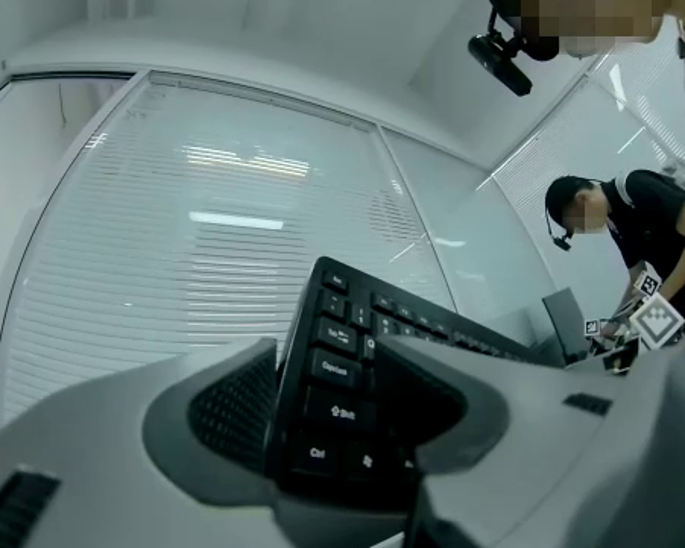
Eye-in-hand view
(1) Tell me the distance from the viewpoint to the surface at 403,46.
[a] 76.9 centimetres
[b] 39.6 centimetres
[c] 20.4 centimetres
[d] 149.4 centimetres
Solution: d
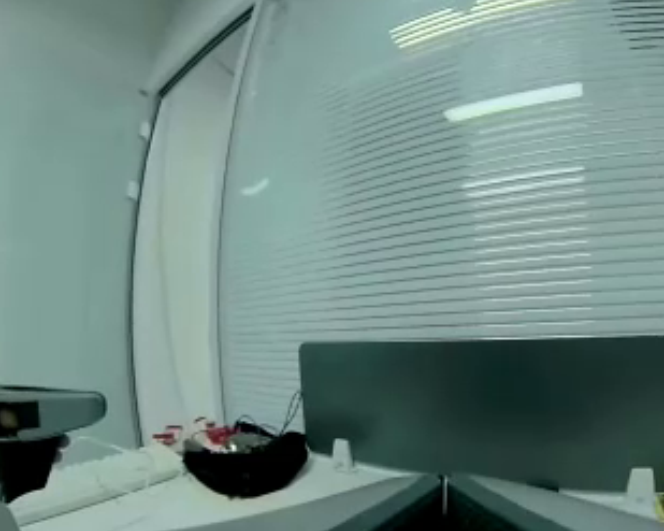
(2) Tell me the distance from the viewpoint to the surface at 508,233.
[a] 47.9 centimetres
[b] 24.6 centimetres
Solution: a
